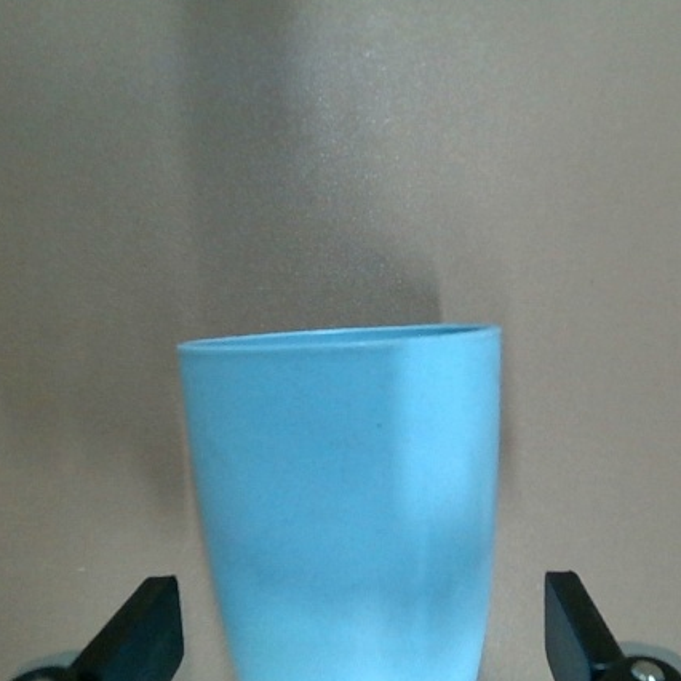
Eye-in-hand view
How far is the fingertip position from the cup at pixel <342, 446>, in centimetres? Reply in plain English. The distance from the fingertips to the cup at pixel <342, 446> is 6.1cm.
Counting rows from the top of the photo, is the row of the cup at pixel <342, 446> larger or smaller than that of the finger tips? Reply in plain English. The row number is smaller for the cup at pixel <342, 446>.
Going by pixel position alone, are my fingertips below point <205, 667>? No.
